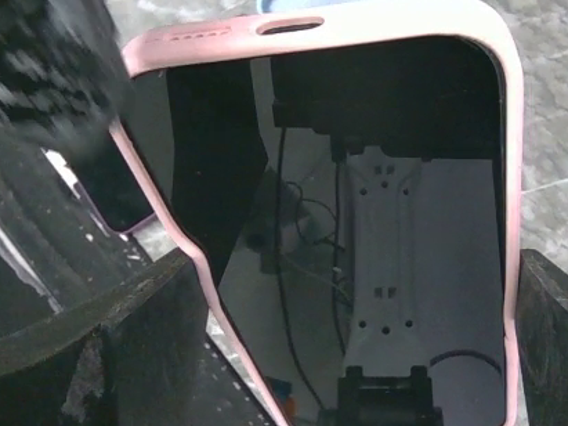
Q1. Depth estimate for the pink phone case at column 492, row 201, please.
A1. Approximately 10.9 centimeters.

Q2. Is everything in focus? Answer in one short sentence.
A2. No, the dark object at the upper left is blurry.

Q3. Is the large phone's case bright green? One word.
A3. Pink

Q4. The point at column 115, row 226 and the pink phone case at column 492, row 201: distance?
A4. Straight line: 31.1 centimeters.

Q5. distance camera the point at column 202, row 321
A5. I'd estimate 14.4 centimeters.

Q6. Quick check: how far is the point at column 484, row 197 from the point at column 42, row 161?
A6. Roughly 34.6 centimeters in a straight line.

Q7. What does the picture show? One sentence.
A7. A close-up of a phone in a pale pink case between dark gripper fingers, with its dark screen reflecting equipment and cables above a mottled grey surface.

